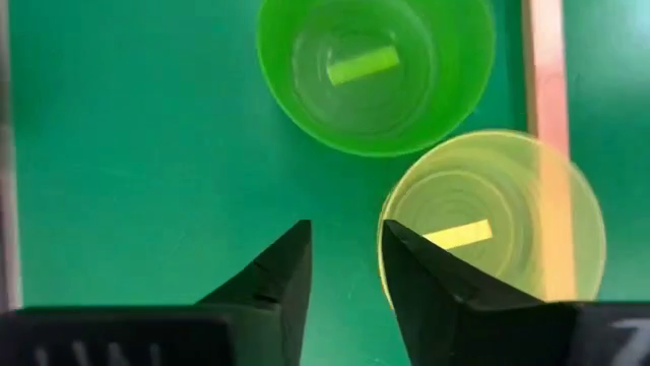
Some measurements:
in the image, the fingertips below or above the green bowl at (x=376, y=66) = below
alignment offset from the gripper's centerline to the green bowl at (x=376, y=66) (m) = right 0.02; up 0.05
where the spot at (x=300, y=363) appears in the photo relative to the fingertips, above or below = below
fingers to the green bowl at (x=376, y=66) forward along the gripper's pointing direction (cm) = 12
